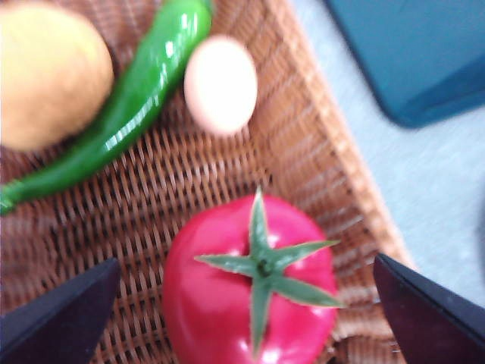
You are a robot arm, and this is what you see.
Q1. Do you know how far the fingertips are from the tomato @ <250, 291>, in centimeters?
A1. 1.3 cm

